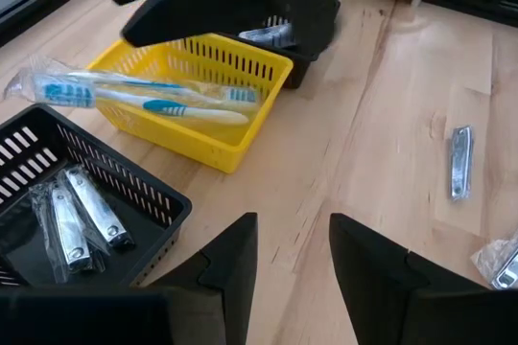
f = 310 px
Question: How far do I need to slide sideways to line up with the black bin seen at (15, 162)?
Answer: left 0.200 meters

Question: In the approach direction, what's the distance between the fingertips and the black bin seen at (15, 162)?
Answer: 0.123 meters

